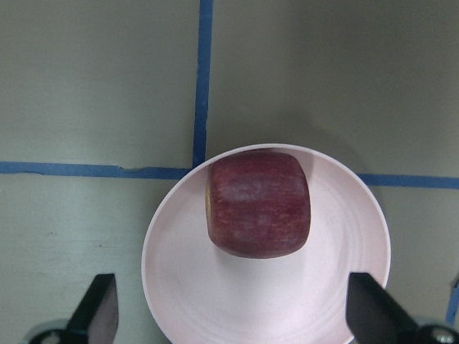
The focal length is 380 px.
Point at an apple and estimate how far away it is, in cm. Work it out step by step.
Pixel: (258, 205)
Endpoints: (255, 149), (260, 258)
Apparent size = √((260 − 255)² + (258 − 149)²) = 109 px
Physical size ≈ 7.3 cm
Distance from the camera = focal length × physical size / apparent size = 380 × 7.3 / 109 = 25.4 cm
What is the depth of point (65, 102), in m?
0.29
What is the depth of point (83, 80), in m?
0.28
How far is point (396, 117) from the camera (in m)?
0.30
